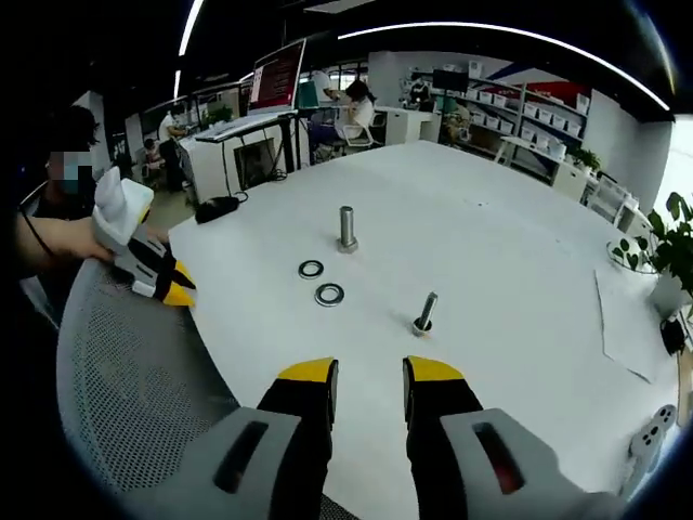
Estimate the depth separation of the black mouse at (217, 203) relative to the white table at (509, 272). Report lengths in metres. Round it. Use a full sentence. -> Measured from the camera, the black mouse at (217, 203) sits behind the white table at (509, 272) by 0.12 m.
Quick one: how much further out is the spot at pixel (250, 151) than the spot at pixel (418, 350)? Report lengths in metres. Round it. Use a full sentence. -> The spot at pixel (250, 151) sits deeper in the scene than the spot at pixel (418, 350), by 1.85 m.
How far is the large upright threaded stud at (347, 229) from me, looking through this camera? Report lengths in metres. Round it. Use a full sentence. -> The large upright threaded stud at (347, 229) appears at a camera distance of 0.32 m.
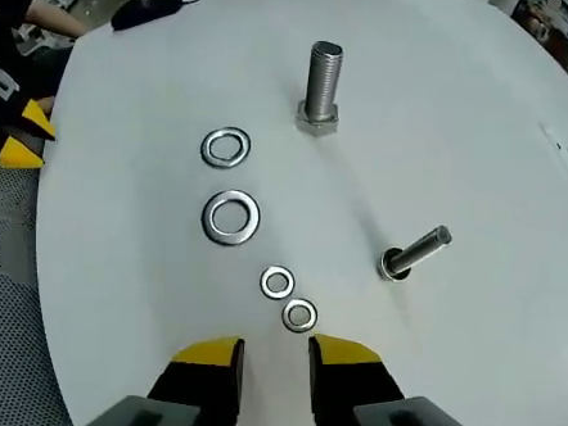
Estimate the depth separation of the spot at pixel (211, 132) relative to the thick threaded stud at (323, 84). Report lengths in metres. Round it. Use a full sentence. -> Measured from the camera, the spot at pixel (211, 132) sits behind the thick threaded stud at (323, 84) by 0.04 m.
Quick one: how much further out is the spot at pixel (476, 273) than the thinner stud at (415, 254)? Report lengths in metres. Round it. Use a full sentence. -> The spot at pixel (476, 273) sits deeper in the scene than the thinner stud at (415, 254), by 0.03 m.
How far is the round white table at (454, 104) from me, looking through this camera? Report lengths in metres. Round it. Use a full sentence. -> The round white table at (454, 104) appears at a camera distance of 0.22 m.
